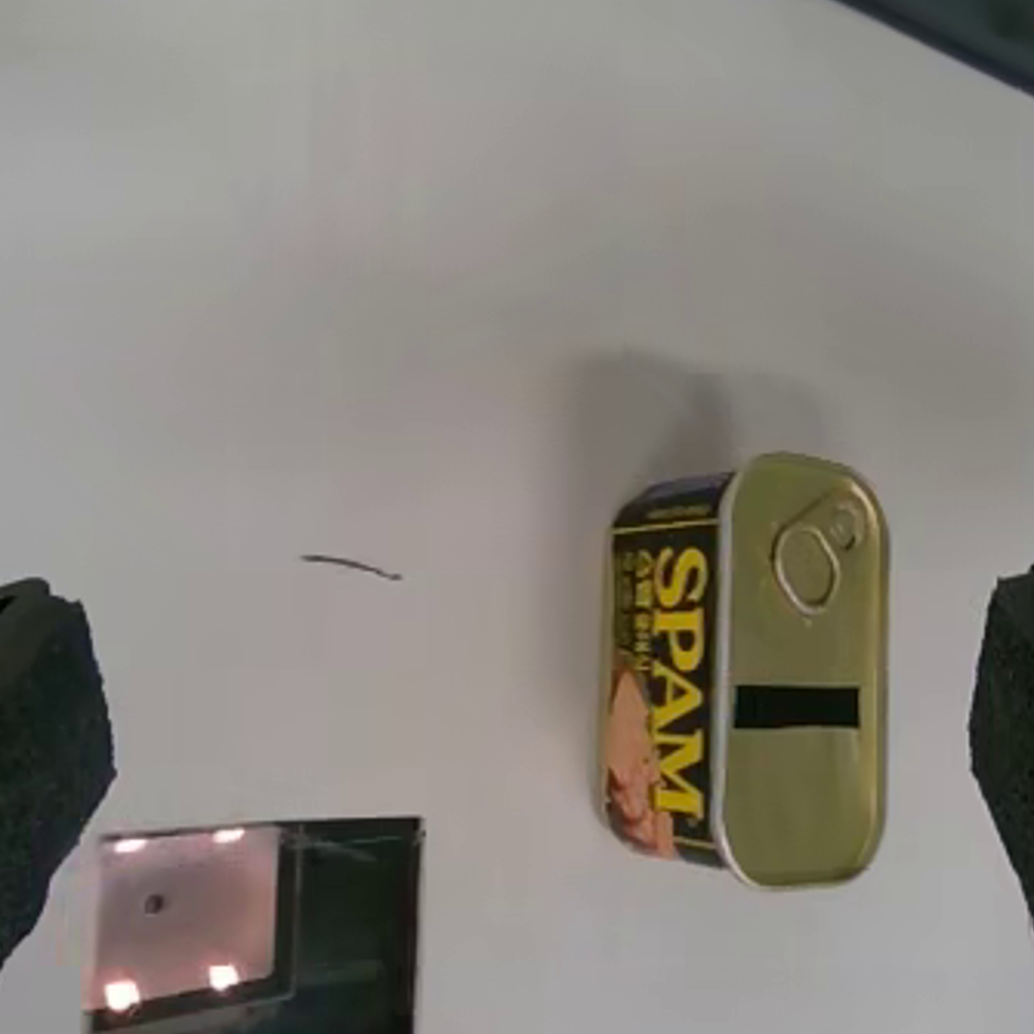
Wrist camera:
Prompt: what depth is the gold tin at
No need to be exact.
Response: Its depth is about 0.27 m.

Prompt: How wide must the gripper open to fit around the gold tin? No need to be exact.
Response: My estimate is 0.07 m.

